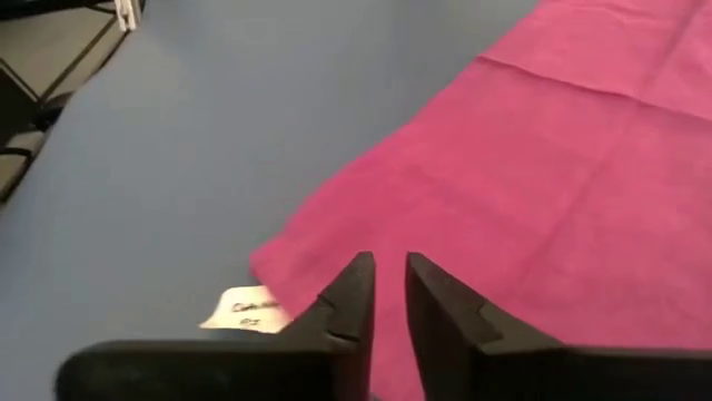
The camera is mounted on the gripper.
Relative to the tag at (248, 311), does the gripper go toward or away from it when sliding slightly left in the camera's view?
Answer: toward
Pushed sideways the short way to the frame's border, which border does the pink cloth at (537, 183) hit, right or left?
Answer: right
